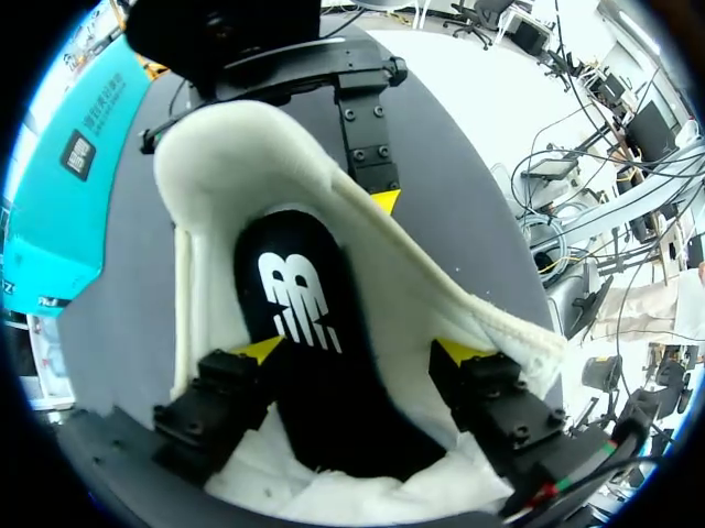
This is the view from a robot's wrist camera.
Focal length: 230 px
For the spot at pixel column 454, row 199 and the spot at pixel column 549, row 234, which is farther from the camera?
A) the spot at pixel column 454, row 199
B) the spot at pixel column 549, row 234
B)
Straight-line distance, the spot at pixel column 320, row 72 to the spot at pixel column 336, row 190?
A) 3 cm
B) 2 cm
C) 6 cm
C)
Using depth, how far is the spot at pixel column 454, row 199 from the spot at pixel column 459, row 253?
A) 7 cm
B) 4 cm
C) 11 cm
B)
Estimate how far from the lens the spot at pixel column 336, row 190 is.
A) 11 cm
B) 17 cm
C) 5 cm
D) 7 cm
D)
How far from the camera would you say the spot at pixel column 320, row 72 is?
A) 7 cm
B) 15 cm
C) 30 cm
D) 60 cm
A)
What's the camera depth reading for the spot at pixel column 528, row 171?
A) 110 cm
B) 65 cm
B)
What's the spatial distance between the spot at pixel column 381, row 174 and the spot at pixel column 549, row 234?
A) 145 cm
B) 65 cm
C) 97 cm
C)
